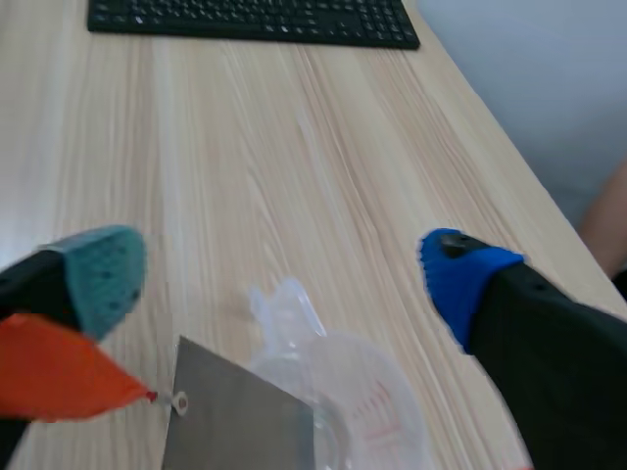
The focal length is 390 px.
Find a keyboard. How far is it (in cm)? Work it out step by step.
Pixel: (362, 23)
Opposite edges: (87, 24), (410, 24)
Apparent span = 410 - 87 = 323 px
True span ~ 41.0 cm
Distance = focal length * true span / apparent span = 390 * 41.0 / 323 = 49.5 cm
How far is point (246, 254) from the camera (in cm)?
31.0
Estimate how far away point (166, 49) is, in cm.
43.5
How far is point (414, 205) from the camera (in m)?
0.373
